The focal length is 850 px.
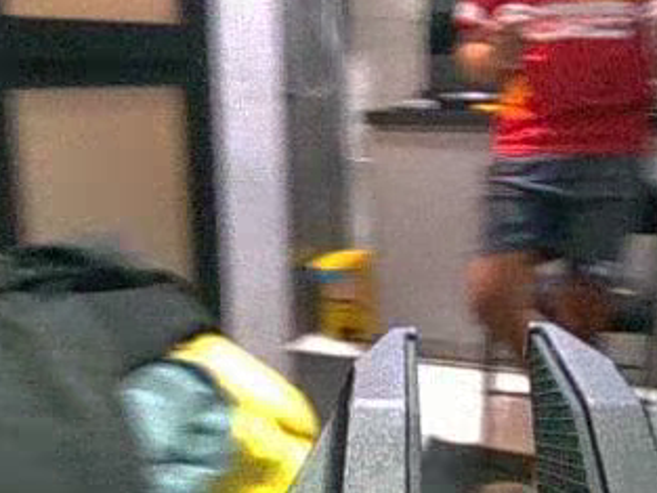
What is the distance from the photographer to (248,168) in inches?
53.96

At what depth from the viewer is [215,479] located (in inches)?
13.85

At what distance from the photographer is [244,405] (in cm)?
37.6

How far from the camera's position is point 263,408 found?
382mm

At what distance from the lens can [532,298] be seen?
5.185ft

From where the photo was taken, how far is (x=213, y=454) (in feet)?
1.171

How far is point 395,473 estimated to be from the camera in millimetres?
78

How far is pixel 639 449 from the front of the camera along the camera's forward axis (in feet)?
0.267
